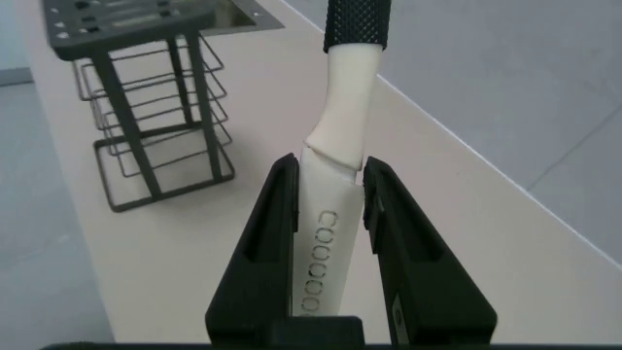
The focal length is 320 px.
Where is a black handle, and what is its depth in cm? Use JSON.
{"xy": [357, 18], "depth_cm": 9.8}
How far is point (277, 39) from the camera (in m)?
0.637
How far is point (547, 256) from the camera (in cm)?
40.5
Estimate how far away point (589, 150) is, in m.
0.408
